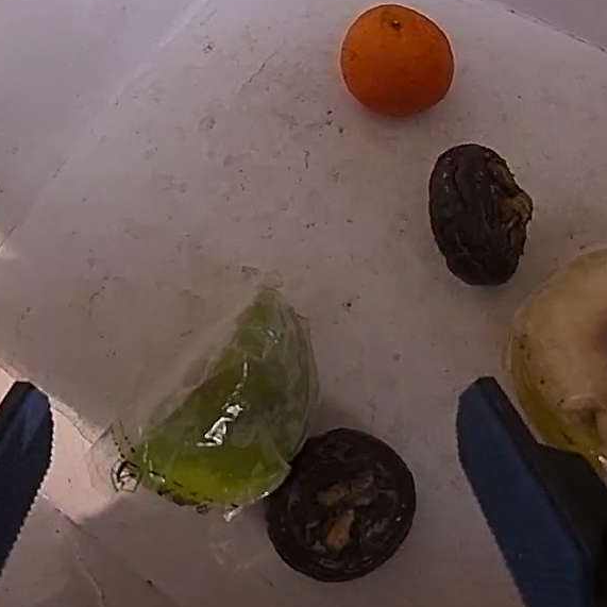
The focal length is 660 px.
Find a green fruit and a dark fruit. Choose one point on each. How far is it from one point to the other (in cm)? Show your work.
Green fruit: pixel (226, 443), depth ≈ 13.5 cm
Dark fruit: pixel (481, 213), depth ≈ 16.8 cm
Gap across the image ≈ 8.3 cm
Depth gap = 16.8 − 13.5 = 3.3 cm
Total distance = √(gap across the image² + depth gap²) = √(8.3² + 3.3²) = 8.9 cm
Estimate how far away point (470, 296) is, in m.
0.189
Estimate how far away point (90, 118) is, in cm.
24.3
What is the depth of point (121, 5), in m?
0.236
